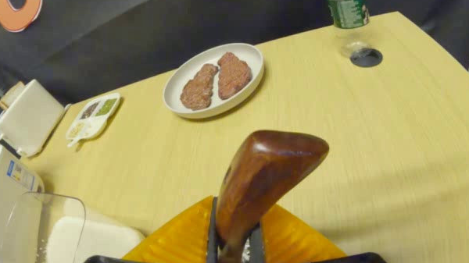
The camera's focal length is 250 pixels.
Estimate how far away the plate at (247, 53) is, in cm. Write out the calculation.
Real size: about 20.5 cm
Edges: (165, 105), (262, 57)
Apparent size = sqrt((262 - 165)^2 + (105 - 57)^2) = 108 px
Depth = focal length * real size / apparent size = 250 * 20.5 / 108 = 47.5 cm
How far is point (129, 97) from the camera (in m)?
0.584
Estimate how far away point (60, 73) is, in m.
0.731
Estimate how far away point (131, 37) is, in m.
0.647
